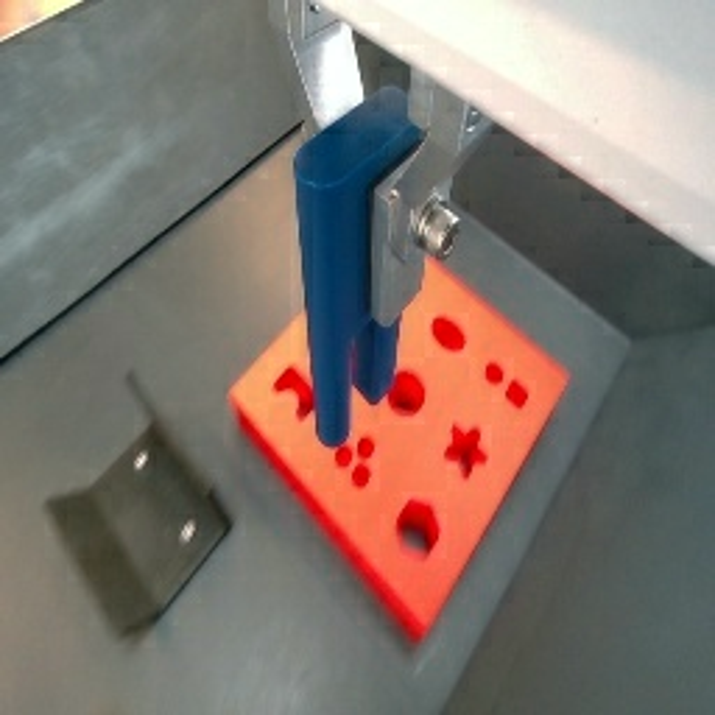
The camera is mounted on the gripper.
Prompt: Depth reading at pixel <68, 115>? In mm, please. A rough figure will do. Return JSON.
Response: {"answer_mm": 496}

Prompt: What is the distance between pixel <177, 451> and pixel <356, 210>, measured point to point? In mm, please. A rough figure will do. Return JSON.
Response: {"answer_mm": 335}

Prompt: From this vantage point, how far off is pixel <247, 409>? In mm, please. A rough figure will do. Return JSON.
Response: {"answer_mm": 396}

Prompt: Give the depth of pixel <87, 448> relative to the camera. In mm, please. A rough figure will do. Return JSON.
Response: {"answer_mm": 433}

